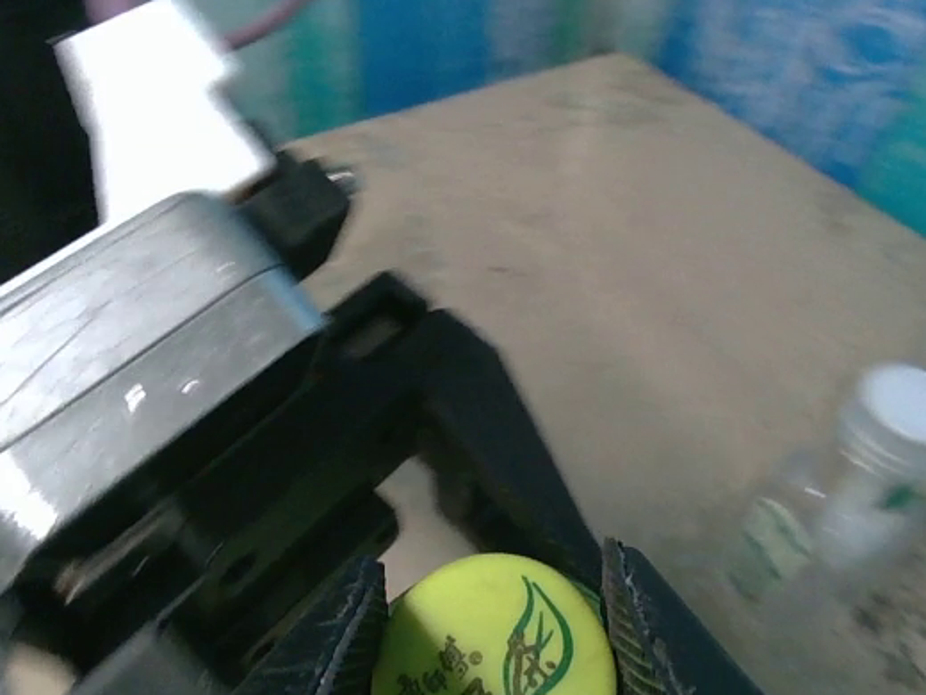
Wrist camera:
direction to move the yellow-green cap located at (494, 674) to reach the white bottle located at (834, 515), left or right: right
Judged by distance to the camera, the white cap located at (905, 421) versus the yellow-green cap located at (494, 674) is farther.
Since the yellow-green cap located at (494, 674) won't move, the white cap located at (905, 421) must go to the left in the image to meet it.
the depth move for the white bottle located at (834, 515) to reach the yellow-green cap located at (494, 674), relative to the camera, is closer
